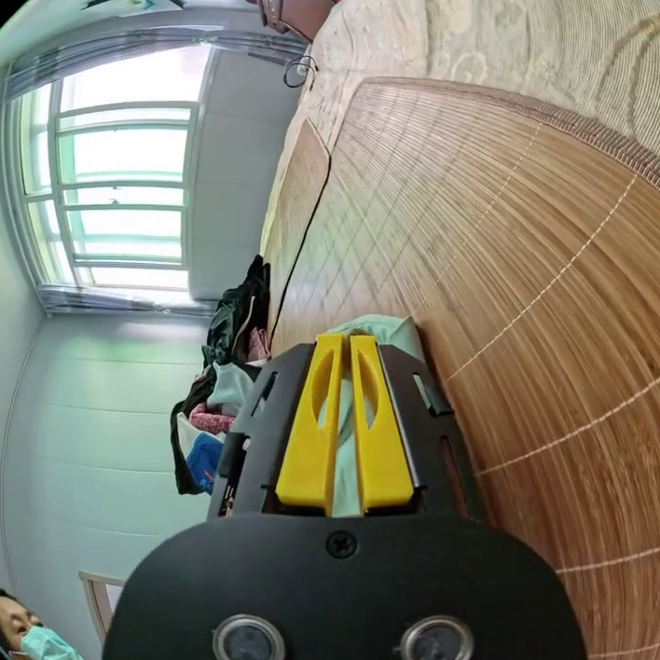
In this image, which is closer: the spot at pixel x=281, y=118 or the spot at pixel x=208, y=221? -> the spot at pixel x=281, y=118
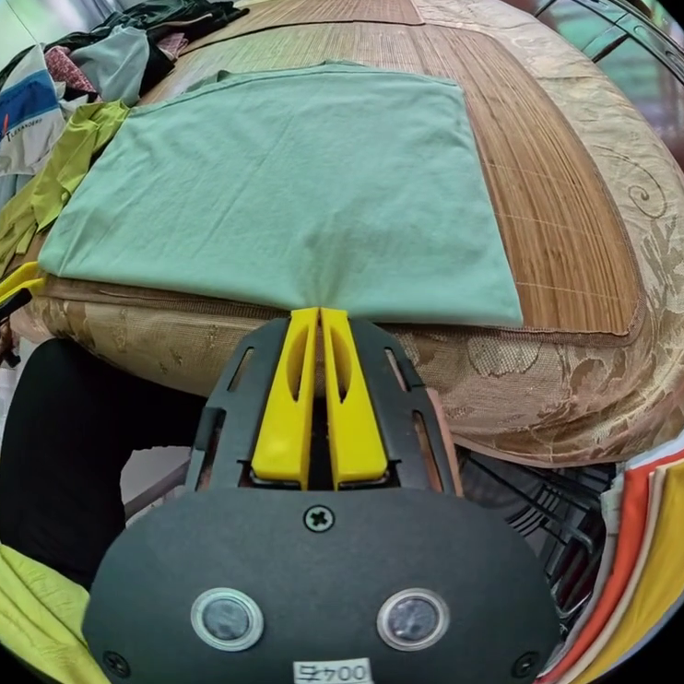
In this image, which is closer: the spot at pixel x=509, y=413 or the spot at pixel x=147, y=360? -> the spot at pixel x=509, y=413
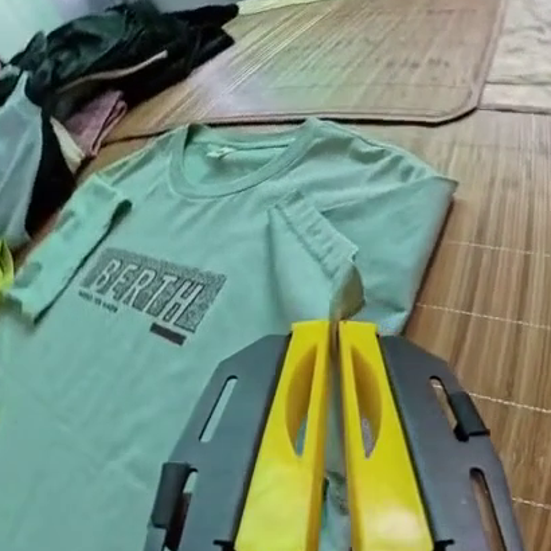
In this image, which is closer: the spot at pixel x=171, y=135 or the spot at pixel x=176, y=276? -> the spot at pixel x=176, y=276
